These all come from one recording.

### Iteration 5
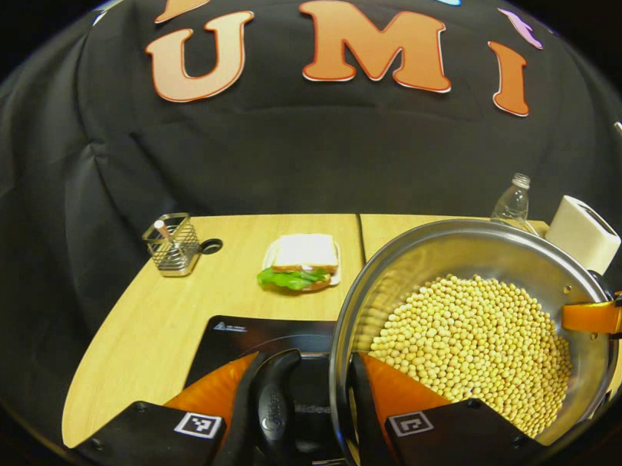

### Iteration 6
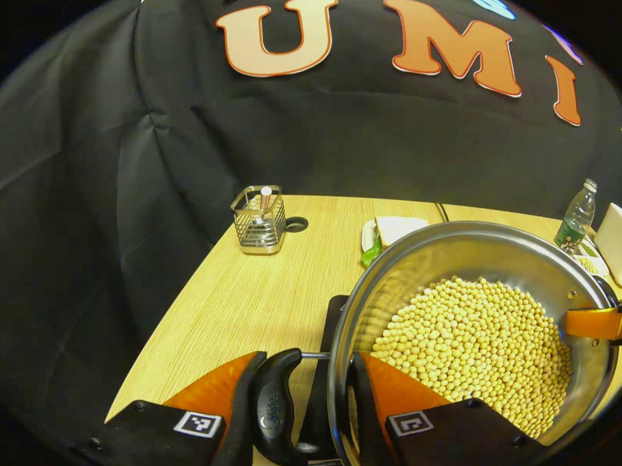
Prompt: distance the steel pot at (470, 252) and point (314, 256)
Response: 316 mm.

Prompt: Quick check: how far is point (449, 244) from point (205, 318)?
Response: 364 mm.

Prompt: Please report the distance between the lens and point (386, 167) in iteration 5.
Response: 526 mm.

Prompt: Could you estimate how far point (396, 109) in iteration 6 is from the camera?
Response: 443 mm.

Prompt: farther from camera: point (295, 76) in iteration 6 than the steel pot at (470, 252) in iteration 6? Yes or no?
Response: Yes.

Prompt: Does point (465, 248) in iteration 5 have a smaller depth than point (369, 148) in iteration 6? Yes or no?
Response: Yes.

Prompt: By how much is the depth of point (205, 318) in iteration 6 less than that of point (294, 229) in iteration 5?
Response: 211 mm.

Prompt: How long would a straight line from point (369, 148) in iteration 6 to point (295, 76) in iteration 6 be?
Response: 255 mm.

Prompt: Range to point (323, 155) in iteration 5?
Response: 526 mm.

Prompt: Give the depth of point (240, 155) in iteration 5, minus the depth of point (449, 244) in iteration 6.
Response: 348 mm.

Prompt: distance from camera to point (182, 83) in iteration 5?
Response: 389 mm.

